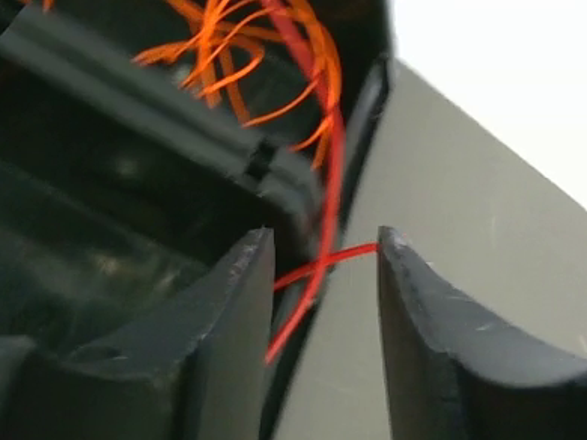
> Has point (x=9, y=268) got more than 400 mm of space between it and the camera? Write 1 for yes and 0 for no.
0
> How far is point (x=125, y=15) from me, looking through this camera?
283 mm from the camera.
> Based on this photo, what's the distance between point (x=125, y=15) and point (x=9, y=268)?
They're about 133 mm apart.
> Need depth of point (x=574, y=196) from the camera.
About 387 mm from the camera.
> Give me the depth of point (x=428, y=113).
356 mm.
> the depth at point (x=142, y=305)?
Around 241 mm.
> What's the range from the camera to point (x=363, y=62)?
Roughly 284 mm.
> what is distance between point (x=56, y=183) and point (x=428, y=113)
~219 mm
